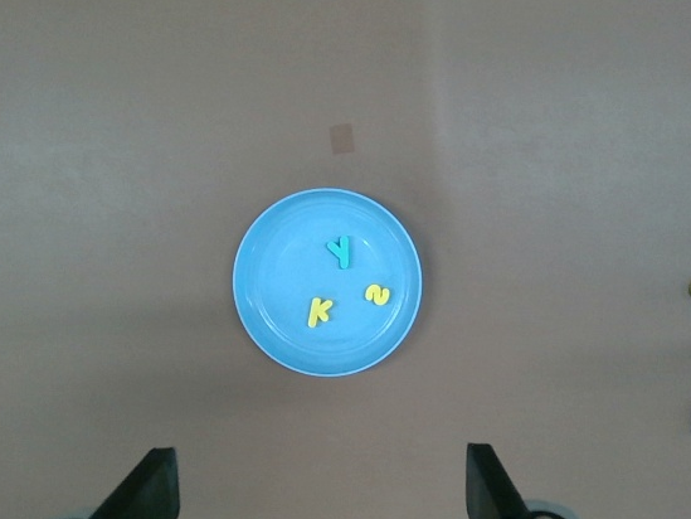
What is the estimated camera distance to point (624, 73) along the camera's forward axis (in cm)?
49.8

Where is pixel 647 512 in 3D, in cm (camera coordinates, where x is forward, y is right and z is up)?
(53.5, 34.2, -28.6)

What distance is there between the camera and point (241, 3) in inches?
20.24

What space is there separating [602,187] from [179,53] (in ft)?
1.540

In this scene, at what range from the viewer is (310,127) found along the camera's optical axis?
52.1cm

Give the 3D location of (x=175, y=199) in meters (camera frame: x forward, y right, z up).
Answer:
(0.536, -0.185, 0.065)

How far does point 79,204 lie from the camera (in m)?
0.543

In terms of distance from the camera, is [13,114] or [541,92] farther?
[13,114]

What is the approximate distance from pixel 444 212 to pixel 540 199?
0.102 m

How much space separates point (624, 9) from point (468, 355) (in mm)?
392

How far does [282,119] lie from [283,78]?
0.137ft

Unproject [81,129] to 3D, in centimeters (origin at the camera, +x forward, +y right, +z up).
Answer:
(53.5, -28.7, 14.1)

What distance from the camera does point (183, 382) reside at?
553mm

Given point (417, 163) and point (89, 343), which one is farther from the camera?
point (89, 343)

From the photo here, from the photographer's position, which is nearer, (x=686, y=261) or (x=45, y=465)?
(x=686, y=261)

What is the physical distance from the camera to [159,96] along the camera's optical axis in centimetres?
52.7

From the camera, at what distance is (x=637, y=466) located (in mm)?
531

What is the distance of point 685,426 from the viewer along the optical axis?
0.524 meters

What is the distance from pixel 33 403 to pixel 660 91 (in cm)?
77.1

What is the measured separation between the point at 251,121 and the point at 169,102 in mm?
91

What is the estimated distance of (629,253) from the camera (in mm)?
513
